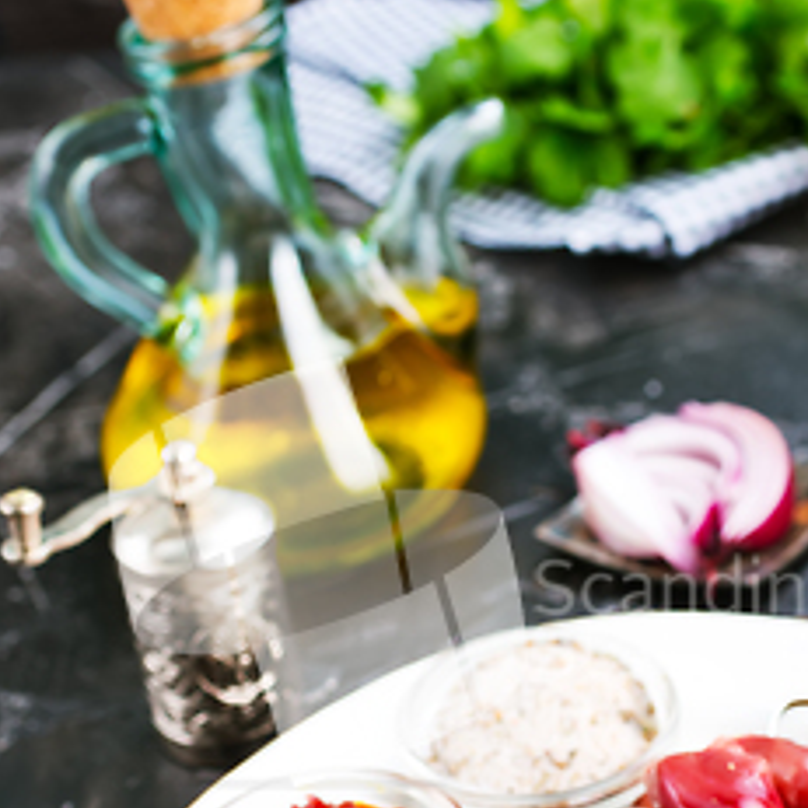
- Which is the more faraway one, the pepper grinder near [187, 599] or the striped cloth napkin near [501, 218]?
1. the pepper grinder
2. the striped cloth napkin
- 2
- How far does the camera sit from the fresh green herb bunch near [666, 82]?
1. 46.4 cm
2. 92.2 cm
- 2
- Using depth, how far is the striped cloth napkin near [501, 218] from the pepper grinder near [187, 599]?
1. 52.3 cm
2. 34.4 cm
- 2
